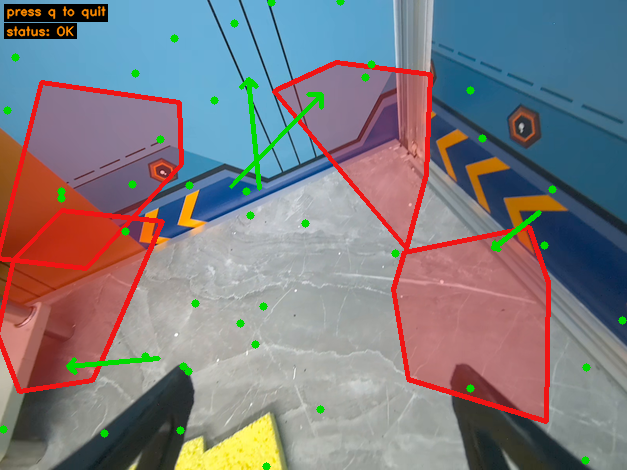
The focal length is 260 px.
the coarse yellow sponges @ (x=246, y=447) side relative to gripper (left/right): left
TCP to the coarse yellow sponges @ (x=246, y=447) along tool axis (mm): 80
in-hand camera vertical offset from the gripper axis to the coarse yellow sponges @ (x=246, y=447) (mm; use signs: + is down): 211
